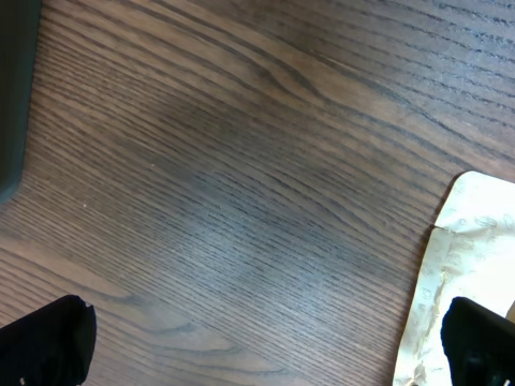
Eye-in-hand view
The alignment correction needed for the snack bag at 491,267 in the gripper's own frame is 10.3 centimetres to the right and 2.3 centimetres down.
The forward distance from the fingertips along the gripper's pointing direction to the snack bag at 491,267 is 5.1 centimetres.
